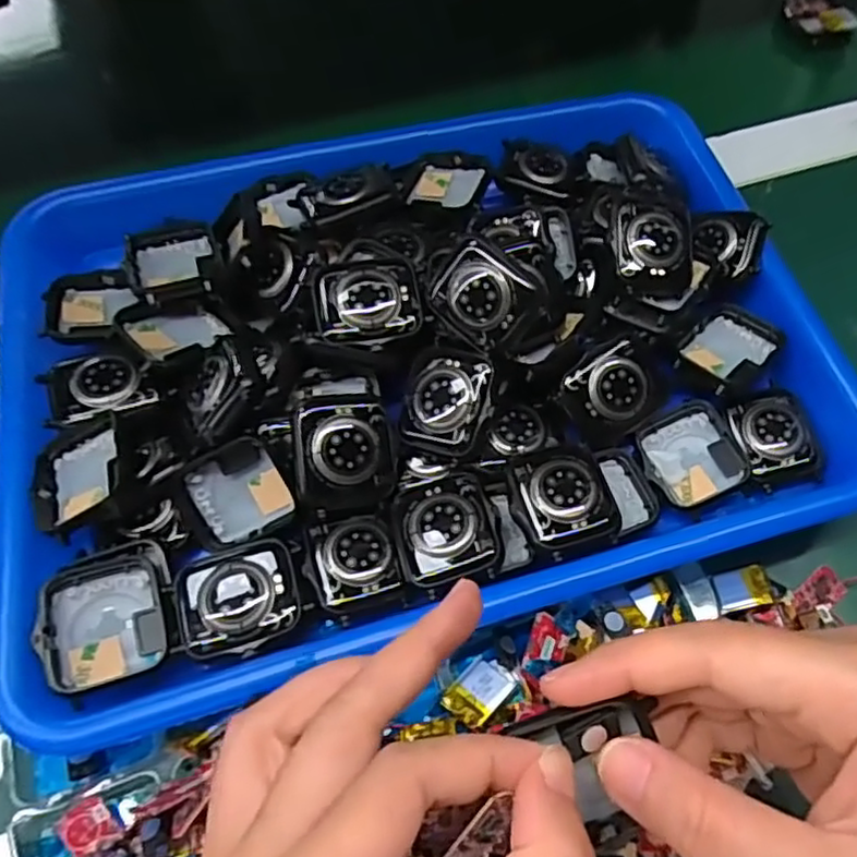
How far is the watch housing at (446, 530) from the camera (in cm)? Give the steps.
Endpoints: (428, 482), (456, 578)
Actual span: about 3.7 cm
Span in pixels = sqrt((456 - 428)^2 + (578 - 482)^2) = 100 px
Focal length: about 720 px
Depth = focal length * actual span / span in pixels = 720 * 3.7 / 100 = 26.6 cm
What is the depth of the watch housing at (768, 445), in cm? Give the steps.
Endpoints: (758, 395), (792, 481)
Actual span: about 3.8 cm
Span in pixels = sqrt((792 - 758)^2 + (481 - 395)^2) = 92 px
Depth = focal length * actual span / span in pixels = 720 * 3.8 / 92 = 29.7 cm
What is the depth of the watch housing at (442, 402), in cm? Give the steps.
Endpoints: (448, 347), (448, 456)
Actual span: about 4.2 cm
Span in pixels = 456 - 347 = 109 px
Depth = focal length * actual span / span in pixels = 720 * 4.2 / 109 = 27.7 cm
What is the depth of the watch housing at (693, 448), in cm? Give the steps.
Endpoints: (667, 414), (713, 498)
Actual span: about 3.8 cm
Span in pixels = sqrt((713 - 667)^2 + (498 - 414)^2) = 96 px
Depth = focal length * actual span / span in pixels = 720 * 3.8 / 96 = 28.5 cm
